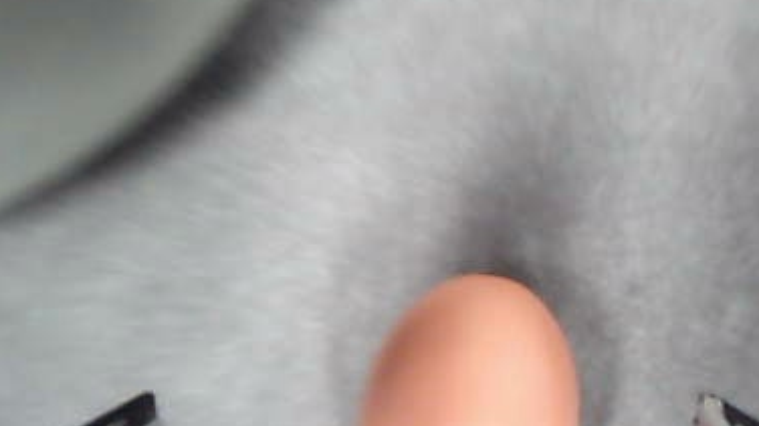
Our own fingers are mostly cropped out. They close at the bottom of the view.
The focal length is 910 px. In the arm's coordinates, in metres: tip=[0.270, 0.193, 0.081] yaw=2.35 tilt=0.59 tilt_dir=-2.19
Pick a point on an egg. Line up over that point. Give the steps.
Egg: pixel (469, 414)
Spot straight below the gripper: (444, 419)
Offset right in the picture ≈ 0.005 m
Offset up in the picture ≈ 0.001 m
Picture right, in the arm's axes = (cos(yaw), sin(yaw)) = (cos(2.35), sin(2.35)) = (-0.703, 0.711)
Picture up, in the arm's axes = (-sin(yaw), cos(yaw)) = (-0.711, -0.703)
Move = offset right · picture right + offset up · picture up = 0.005 · (-0.703, 0.711) + 0.001 · (-0.711, -0.703) = (-0.004, 0.003) m
Target = tip + move = (0.270, 0.193) + (-0.004, 0.003) = (0.266, 0.196) m
Distance to move = √((-0.004)² + 0.003²) = 0.005 m
Lined up before the move (within 0.02 m)? 0.005 < 0.02, so yes
